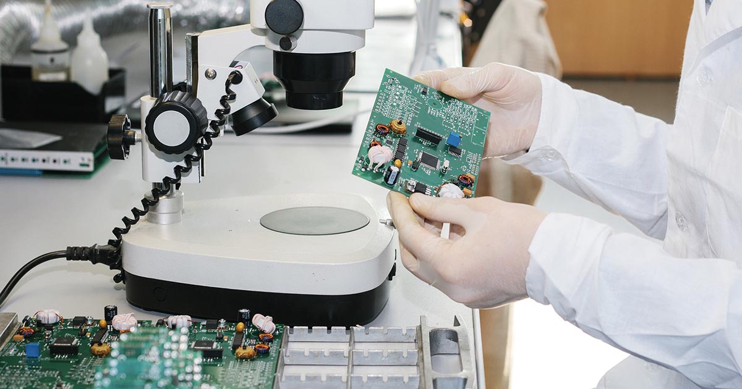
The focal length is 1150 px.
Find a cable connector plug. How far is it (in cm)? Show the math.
Position in the image: (95, 255)
Edge pixels: (65, 251), (119, 257)
Apparent size = sqrt((119 - 65)**2 + (257 - 251)**2) = 54 px
True size ~ 5.1 cm
Depth = focal length * true size / apparent size = 1150 * 5.1 / 54 = 108.6 cm
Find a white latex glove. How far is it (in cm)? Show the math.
Position in the image: (468, 245)
Edge pixels: (394, 221), (527, 266)
Apparent size = sqrt((527 - 394)**2 + (266 - 221)**2) = 140 px
True size ~ 12.1 cm
Depth = focal length * true size / apparent size = 1150 * 12.1 / 140 = 99.4 cm
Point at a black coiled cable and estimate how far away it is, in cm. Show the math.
Position in the image: (177, 171)
Edge pixels: (110, 267), (242, 76)
Apparent size = sqrt((242 - 110)**2 + (267 - 76)**2) = 232 px
True size ~ 21.6 cm
Depth = focal length * true size / apparent size = 1150 * 21.6 / 232 = 107.1 cm
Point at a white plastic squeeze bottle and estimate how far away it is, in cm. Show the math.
Position in the image: (89, 59)
Edge pixels: (86, 12), (92, 93)
Apparent size = sqrt((92 - 86)**2 + (93 - 12)**2) = 81 px
True size ~ 11.1 cm
Depth = focal length * true size / apparent size = 1150 * 11.1 / 81 = 157.6 cm
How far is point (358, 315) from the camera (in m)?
1.026
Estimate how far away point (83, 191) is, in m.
1.363
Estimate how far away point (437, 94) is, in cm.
109.6
